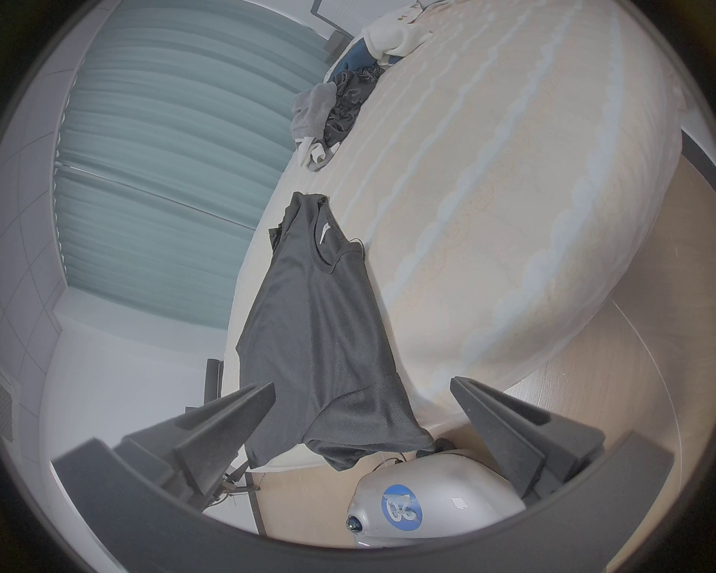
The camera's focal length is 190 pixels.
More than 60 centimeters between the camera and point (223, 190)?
Yes
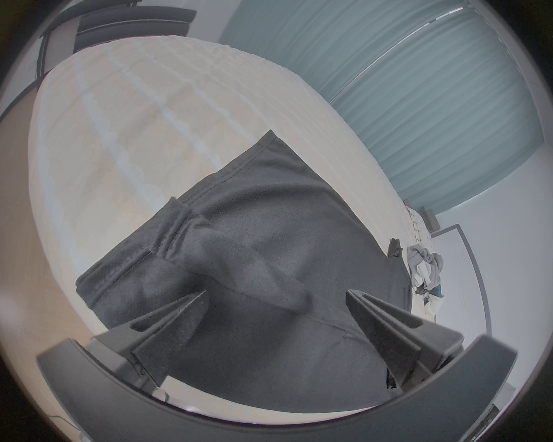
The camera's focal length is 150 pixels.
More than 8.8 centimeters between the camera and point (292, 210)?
Yes
